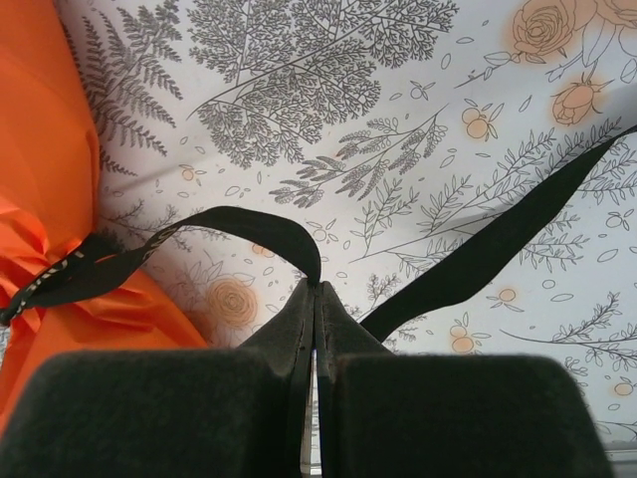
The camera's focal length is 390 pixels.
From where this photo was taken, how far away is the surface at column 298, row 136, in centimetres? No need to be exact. 23
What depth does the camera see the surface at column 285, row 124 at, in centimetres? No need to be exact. 23
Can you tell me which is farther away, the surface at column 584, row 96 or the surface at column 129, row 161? surface at column 129, row 161
